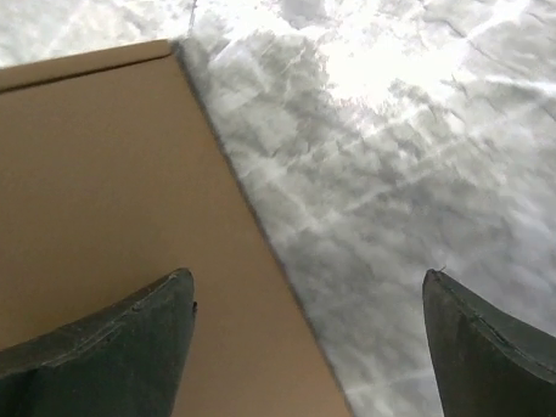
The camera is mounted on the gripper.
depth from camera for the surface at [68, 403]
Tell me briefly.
Somewhere near 3.2 inches.
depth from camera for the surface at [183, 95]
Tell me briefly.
Somewhere near 7.0 inches.
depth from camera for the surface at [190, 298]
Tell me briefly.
Somewhere near 5.8 inches.
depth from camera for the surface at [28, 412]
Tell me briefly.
Somewhere near 2.8 inches.
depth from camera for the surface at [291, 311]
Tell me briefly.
Somewhere near 7.7 inches.
